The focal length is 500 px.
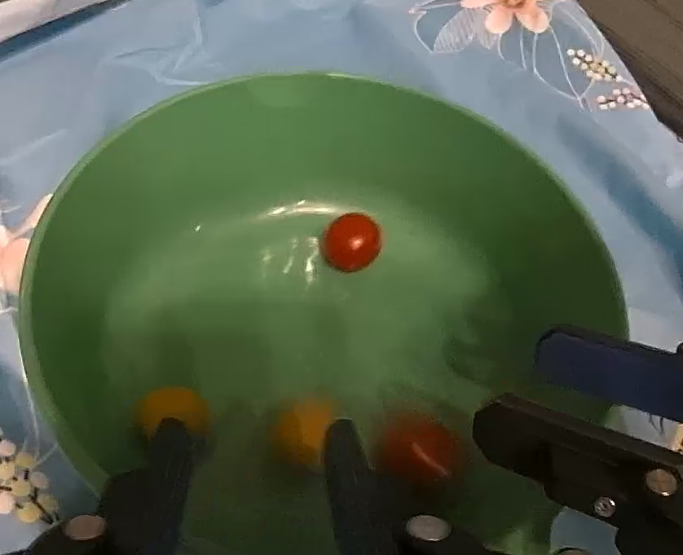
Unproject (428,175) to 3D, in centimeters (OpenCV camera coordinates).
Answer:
(4.3, -4.9, 23.8)

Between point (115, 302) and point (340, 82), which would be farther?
point (340, 82)

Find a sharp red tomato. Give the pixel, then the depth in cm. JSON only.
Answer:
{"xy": [352, 242], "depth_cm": 23.6}

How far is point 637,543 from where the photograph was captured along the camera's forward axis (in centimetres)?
7.3

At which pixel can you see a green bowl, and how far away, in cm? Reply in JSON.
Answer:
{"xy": [429, 155], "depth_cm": 23.3}

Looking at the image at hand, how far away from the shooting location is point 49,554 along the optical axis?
0.059 meters

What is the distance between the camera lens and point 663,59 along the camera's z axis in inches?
18.16

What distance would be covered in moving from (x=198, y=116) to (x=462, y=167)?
0.121 m

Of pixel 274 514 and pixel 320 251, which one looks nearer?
pixel 274 514

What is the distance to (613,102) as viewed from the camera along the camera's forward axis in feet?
1.323

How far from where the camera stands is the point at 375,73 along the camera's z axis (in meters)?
0.415

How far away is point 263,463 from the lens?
18.0 cm

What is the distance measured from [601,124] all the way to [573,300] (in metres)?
0.304

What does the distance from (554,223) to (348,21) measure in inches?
15.24

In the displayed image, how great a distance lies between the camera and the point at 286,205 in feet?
0.818

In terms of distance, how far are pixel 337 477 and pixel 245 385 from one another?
11.4 centimetres

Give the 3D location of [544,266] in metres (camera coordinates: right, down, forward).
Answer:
(0.087, -0.005, 0.202)

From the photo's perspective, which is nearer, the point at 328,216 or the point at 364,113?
the point at 364,113

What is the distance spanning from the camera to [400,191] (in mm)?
249
